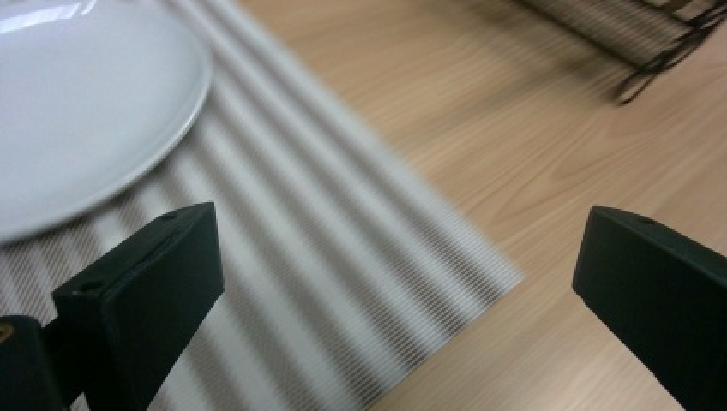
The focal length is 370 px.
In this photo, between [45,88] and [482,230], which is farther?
[45,88]

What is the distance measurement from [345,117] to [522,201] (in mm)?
116

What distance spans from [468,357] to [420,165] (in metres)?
0.11

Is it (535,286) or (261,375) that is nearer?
(261,375)

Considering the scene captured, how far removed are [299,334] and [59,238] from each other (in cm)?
12.8

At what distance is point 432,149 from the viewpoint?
22.3 centimetres

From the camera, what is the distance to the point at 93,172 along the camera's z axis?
19.7cm

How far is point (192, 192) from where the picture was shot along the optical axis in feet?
0.65

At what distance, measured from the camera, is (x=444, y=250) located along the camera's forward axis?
7.30 inches

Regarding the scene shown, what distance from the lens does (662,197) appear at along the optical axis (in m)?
0.21

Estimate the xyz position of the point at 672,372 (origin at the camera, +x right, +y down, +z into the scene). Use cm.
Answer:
(5.7, 3.1, 6.8)

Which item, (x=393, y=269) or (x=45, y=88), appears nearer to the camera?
(x=393, y=269)

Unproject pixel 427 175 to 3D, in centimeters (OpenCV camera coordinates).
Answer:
(3.6, -1.7, 21.2)

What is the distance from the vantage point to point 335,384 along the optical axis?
15.1 centimetres

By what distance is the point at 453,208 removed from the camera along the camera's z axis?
200 mm

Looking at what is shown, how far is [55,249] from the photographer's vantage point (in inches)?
6.97

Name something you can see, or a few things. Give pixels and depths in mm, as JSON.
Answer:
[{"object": "basket", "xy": [633, 33], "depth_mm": 272}, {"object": "plate", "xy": [78, 110], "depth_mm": 223}, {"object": "placemat", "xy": [343, 257], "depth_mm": 181}]

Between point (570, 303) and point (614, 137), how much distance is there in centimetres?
12.6
